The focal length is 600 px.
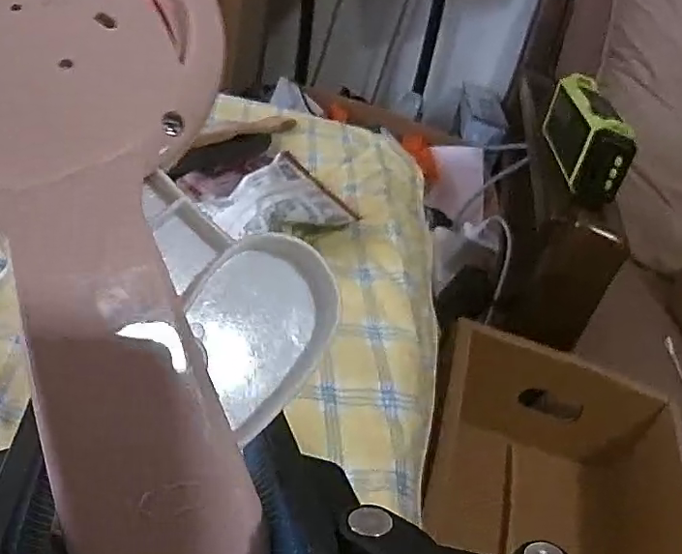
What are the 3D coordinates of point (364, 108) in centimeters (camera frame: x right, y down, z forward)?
(4.4, -25.7, 90.4)

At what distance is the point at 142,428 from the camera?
3.10 inches

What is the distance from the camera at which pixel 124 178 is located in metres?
0.094

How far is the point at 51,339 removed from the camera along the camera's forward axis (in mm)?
78

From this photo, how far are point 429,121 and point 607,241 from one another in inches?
31.19

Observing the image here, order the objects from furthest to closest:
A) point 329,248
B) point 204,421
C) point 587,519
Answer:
point 587,519, point 329,248, point 204,421

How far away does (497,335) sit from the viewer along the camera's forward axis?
507 mm

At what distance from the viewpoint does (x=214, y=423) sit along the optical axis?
0.083 metres

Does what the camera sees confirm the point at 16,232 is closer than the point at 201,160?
Yes

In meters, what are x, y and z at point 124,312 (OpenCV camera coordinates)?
(-0.032, 0.005, 0.083)

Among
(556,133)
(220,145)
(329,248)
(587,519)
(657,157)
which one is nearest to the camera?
(329,248)

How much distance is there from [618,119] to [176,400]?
0.623m

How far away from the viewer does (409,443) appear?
263 mm

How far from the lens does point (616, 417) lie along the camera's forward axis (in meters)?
0.519

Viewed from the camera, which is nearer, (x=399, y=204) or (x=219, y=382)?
(x=219, y=382)

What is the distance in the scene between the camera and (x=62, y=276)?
8.3cm

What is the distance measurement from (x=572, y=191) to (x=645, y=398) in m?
0.224

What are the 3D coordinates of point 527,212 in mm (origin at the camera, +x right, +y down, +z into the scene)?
(224, -71, 677)

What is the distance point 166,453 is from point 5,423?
16.7 cm

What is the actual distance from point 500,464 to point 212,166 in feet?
1.238

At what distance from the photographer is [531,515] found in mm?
494

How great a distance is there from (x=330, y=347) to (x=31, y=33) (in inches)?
9.00

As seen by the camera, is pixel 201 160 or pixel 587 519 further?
pixel 587 519
